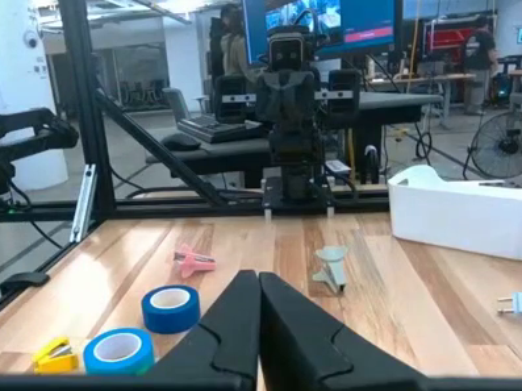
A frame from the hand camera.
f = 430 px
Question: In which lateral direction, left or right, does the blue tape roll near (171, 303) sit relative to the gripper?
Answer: Left

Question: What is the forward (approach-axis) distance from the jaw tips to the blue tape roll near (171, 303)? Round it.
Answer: About 31 cm

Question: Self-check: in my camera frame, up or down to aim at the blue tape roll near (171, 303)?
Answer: Down

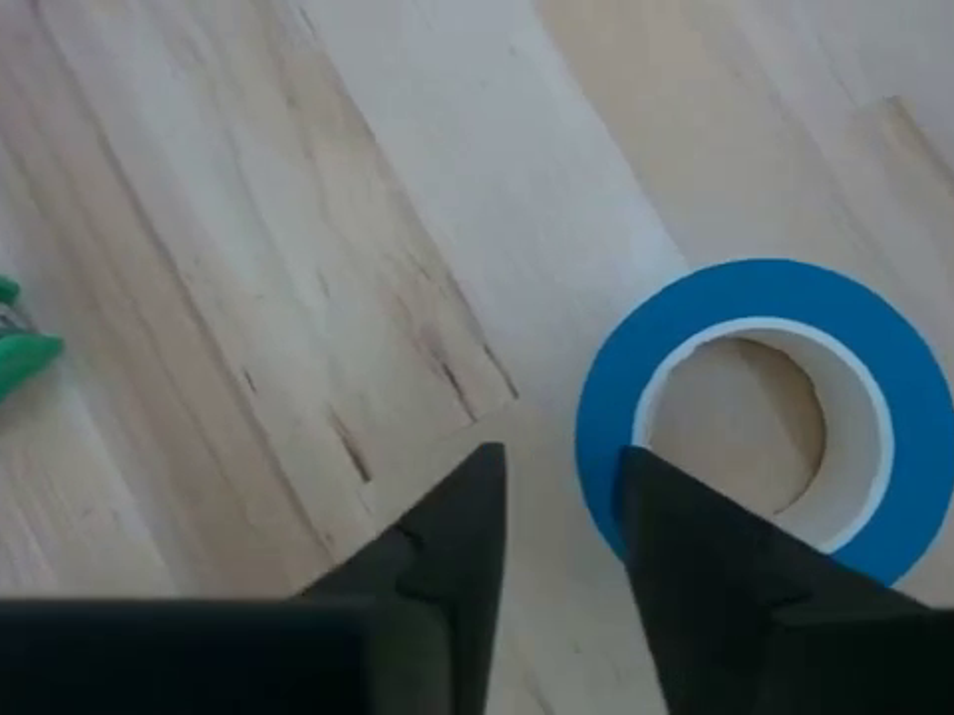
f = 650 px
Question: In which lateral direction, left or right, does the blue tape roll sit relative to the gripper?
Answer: Right

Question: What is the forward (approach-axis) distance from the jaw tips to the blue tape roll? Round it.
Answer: About 1 cm

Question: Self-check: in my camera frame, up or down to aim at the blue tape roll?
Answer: Up

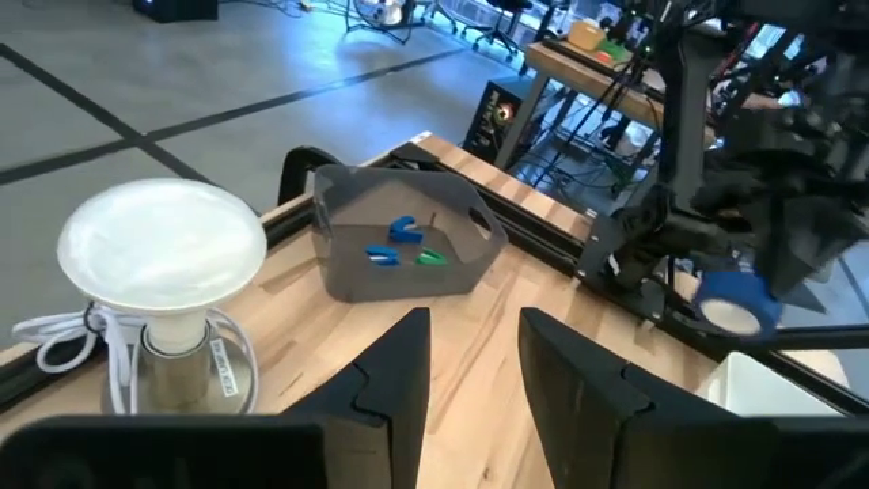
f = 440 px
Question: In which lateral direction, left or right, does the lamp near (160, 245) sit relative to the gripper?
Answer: Left

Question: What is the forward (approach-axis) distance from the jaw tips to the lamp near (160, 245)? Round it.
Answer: About 11 cm

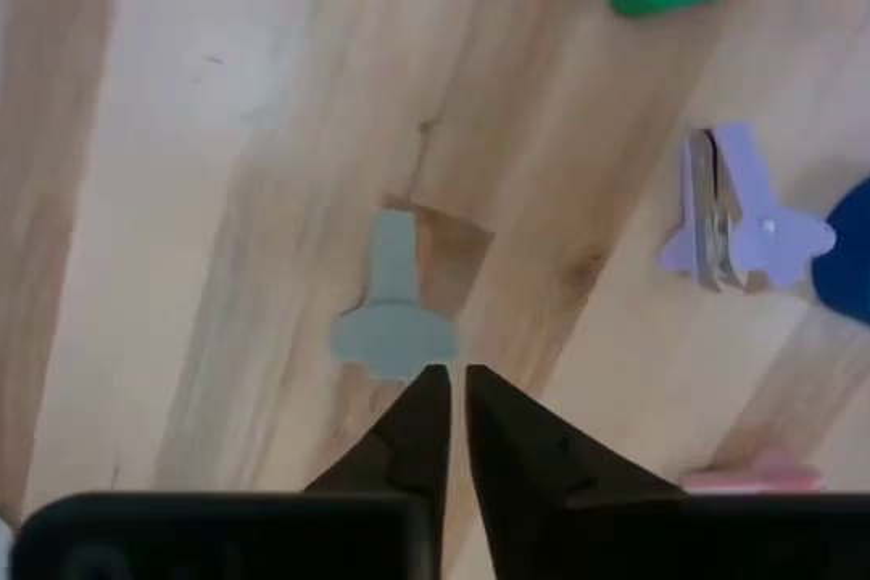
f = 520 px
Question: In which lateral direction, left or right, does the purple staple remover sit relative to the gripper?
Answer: Right

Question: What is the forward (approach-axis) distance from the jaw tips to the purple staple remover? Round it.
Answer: About 5 cm

